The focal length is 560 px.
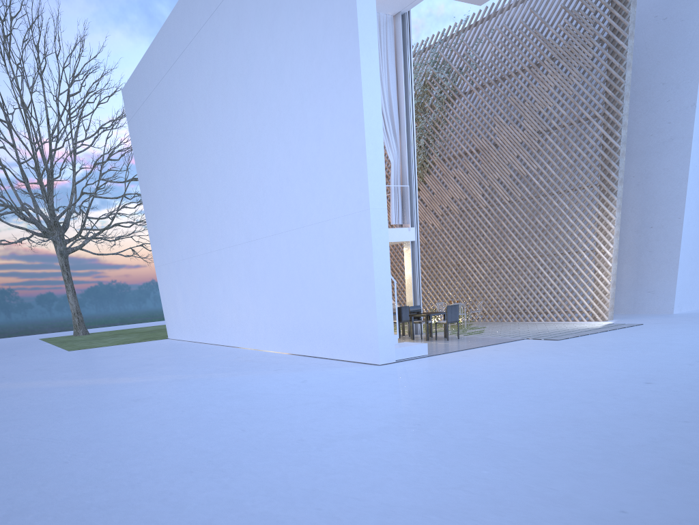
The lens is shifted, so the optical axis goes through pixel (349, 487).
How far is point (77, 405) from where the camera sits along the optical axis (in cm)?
481

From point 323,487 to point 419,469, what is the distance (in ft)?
1.43

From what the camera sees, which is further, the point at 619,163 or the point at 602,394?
the point at 619,163

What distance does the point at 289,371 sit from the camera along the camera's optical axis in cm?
567

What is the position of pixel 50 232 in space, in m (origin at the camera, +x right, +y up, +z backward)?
(-7.42, 6.36, -13.95)

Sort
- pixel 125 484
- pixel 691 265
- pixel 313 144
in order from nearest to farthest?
pixel 125 484, pixel 313 144, pixel 691 265

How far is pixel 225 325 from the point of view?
8728 mm

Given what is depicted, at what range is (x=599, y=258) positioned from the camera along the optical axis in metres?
7.50

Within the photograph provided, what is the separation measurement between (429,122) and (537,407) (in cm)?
764

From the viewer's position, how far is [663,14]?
22.9 ft

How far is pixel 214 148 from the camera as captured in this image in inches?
293

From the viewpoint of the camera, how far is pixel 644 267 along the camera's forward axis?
26.1 feet

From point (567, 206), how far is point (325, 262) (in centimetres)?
388

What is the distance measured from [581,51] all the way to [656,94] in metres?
1.22

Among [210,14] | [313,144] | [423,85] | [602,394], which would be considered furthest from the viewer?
[423,85]

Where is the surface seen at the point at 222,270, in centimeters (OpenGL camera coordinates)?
(-188, 321, -828)

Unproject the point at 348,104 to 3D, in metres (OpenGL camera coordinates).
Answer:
(-0.01, 3.35, -4.92)

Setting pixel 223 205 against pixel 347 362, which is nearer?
pixel 347 362

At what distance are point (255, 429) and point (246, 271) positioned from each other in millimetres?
4931

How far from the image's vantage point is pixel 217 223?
800 centimetres

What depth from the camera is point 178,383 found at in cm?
556

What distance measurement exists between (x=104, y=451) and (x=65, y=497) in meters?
0.79

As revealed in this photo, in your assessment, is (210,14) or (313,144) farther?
(210,14)
